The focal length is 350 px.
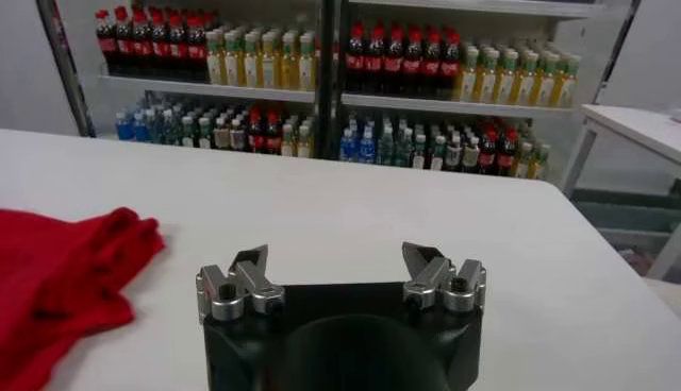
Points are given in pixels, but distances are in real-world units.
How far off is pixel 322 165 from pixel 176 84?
104.4 cm

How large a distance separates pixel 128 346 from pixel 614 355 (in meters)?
0.447

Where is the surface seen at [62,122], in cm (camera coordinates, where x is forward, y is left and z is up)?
(219.8, 177.5, 48.4)

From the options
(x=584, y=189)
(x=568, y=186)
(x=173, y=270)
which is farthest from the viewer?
(x=584, y=189)

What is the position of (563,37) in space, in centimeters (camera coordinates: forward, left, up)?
(147.6, -92.5, 68.4)

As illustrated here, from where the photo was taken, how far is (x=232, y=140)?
1494 mm

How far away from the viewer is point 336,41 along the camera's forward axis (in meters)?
1.248

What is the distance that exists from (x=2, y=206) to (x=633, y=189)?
283.8cm

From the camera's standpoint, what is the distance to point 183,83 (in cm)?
137.9

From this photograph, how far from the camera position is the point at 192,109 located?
5.238 ft

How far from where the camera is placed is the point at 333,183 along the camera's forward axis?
0.590 m

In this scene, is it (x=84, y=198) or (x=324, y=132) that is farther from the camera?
(x=324, y=132)

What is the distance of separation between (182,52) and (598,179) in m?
2.380

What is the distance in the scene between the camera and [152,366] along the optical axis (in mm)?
296

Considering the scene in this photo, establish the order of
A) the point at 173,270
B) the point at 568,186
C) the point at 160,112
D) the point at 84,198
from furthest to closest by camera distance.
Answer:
1. the point at 160,112
2. the point at 568,186
3. the point at 84,198
4. the point at 173,270

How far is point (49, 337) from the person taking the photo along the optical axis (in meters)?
0.302

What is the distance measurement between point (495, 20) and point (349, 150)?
853 mm

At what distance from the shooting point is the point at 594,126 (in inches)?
45.60

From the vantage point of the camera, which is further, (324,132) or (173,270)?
(324,132)

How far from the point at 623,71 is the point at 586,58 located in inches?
29.51

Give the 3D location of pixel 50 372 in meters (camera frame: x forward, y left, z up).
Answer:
(0.283, 0.237, -0.139)

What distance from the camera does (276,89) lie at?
55.11 inches

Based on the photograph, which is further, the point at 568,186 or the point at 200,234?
the point at 568,186
